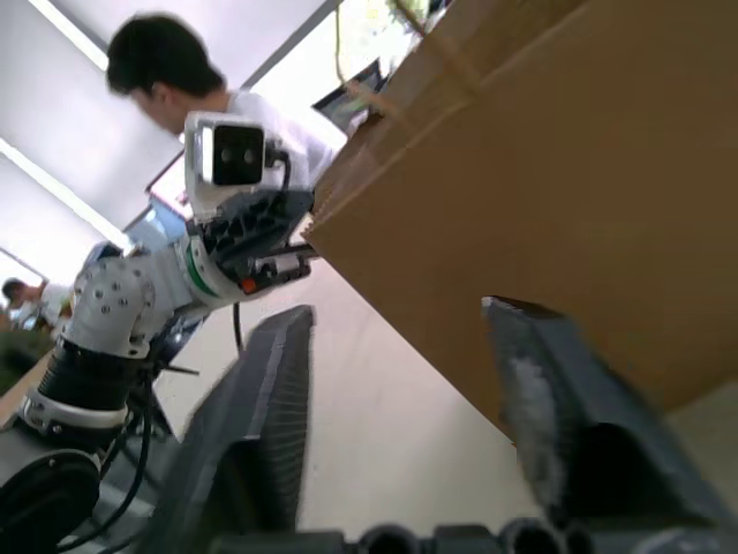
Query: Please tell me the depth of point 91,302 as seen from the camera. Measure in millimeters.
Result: 299 millimeters.
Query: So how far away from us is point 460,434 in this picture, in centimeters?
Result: 23.3 centimeters.
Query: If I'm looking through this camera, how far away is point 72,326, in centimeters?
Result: 30.2 centimeters.
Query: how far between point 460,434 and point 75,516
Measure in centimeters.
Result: 26.5 centimeters.
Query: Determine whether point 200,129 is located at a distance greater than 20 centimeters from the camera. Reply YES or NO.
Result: YES.
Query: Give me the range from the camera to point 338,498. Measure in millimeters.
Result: 259 millimeters.
